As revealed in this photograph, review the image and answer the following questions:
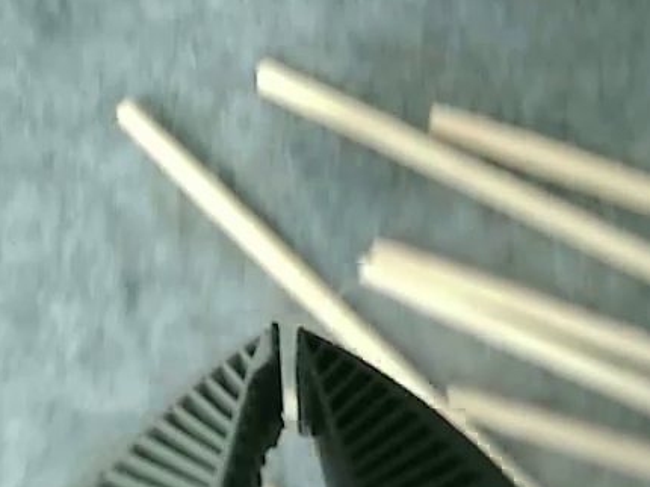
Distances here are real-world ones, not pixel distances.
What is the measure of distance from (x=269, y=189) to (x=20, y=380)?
0.254 feet

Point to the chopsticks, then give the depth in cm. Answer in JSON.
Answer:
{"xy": [554, 218], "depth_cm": 15.4}

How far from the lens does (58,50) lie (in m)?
0.154

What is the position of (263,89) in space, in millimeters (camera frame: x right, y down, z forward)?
(-13, -34, 153)

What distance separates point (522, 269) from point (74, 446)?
0.118 metres

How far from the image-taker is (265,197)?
15.7 cm

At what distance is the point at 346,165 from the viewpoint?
6.09 inches

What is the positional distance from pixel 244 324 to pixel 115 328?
0.031m

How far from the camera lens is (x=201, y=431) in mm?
98

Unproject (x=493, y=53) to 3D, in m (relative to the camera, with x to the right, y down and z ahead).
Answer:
(0.037, -0.041, 0.149)

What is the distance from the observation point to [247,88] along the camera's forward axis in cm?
15.3

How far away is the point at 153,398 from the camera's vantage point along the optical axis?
0.553ft

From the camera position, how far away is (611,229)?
0.154 m

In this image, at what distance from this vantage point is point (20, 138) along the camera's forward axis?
158 millimetres

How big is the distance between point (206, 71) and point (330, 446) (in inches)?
3.57
